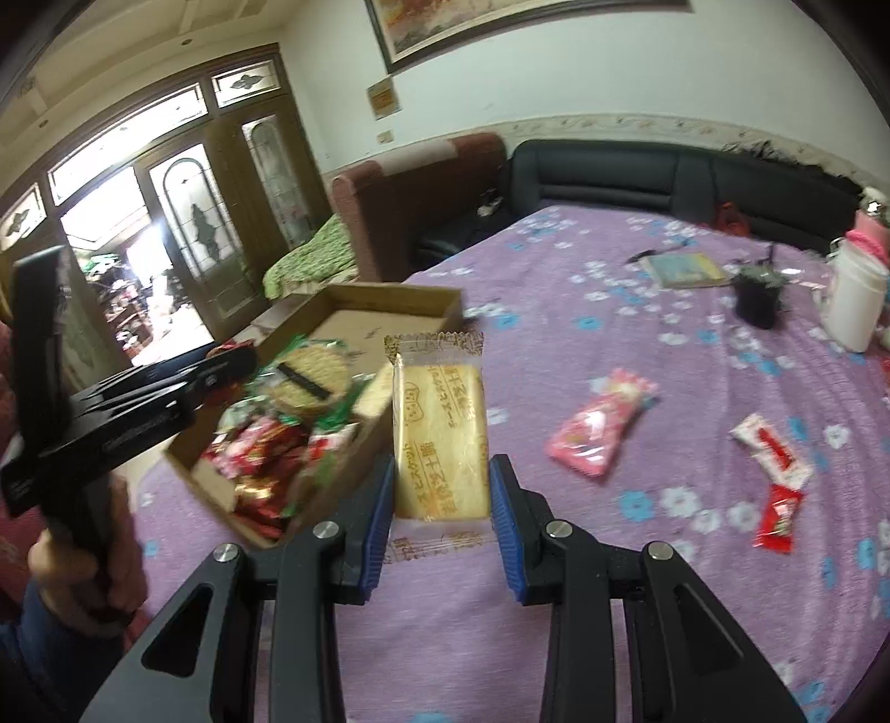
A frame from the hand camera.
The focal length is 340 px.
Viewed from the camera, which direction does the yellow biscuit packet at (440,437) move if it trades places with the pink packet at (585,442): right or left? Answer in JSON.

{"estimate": "right"}

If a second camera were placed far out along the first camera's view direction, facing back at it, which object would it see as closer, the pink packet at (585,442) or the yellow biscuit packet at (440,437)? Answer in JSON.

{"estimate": "the pink packet"}

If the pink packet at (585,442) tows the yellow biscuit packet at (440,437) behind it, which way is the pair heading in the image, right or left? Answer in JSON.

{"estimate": "right"}

